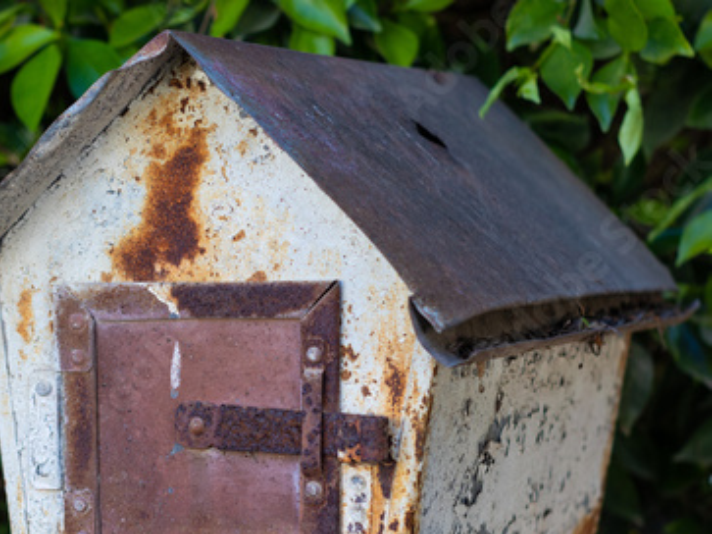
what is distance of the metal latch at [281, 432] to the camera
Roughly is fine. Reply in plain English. The metal latch at [281, 432] sits about 82 centimetres away.
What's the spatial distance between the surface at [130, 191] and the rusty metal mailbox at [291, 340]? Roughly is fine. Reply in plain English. Estimated: 10 centimetres.
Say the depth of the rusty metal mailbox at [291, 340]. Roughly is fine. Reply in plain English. Looks like 82 centimetres.
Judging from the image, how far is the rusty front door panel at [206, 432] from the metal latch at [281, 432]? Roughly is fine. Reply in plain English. Approximately 3 centimetres.
